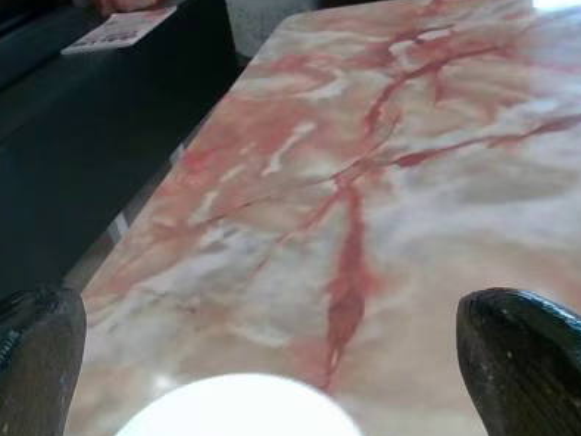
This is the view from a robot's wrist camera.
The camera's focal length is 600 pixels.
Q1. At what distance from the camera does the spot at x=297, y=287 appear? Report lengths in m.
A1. 0.293 metres

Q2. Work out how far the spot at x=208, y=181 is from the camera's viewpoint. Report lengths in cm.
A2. 40.9 centimetres

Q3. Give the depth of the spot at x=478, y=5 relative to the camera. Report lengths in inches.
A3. 24.2 inches

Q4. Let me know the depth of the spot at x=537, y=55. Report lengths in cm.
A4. 48.3 centimetres

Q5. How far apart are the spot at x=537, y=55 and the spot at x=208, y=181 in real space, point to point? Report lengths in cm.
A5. 27.3 centimetres

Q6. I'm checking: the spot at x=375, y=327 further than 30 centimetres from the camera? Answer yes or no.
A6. no

